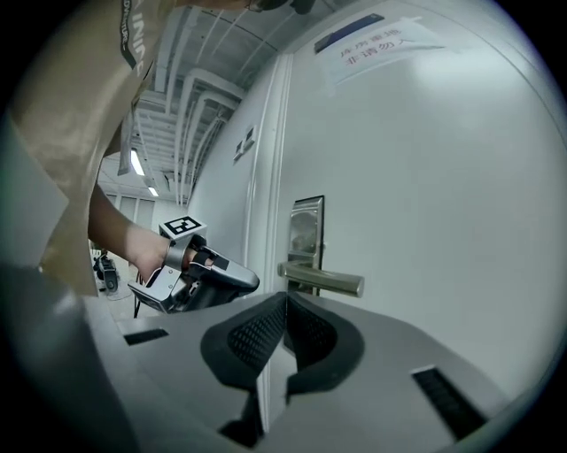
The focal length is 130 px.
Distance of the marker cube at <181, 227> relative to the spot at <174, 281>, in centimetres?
9 cm.

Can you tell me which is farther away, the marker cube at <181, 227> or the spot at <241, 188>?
The spot at <241, 188>.

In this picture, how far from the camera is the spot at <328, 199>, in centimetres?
22 cm.

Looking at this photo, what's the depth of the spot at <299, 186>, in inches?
11 in.

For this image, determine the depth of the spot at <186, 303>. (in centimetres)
15 cm.

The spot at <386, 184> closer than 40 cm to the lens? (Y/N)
Y.

